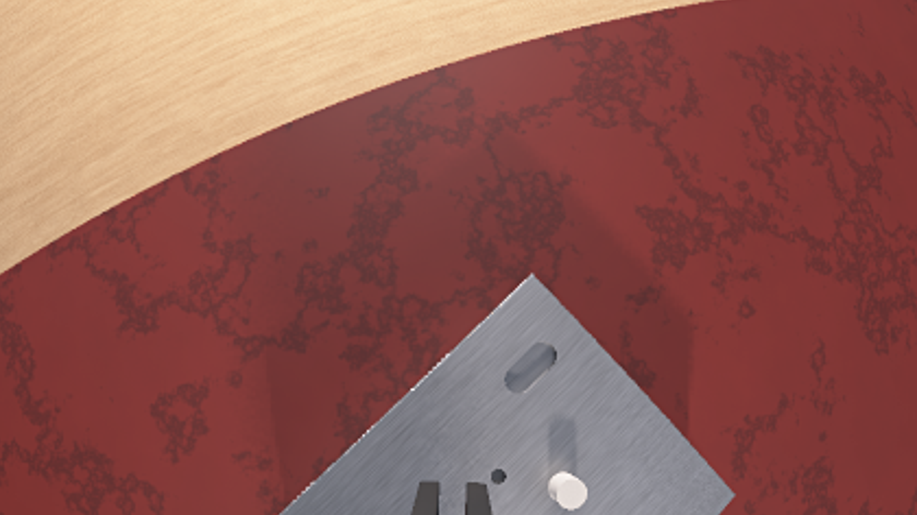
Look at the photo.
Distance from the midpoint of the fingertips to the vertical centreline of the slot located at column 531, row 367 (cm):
6
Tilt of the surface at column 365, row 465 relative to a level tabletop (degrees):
0
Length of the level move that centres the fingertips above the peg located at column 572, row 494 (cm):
6
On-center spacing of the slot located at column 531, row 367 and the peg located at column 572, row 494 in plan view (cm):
6
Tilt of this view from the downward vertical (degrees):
13
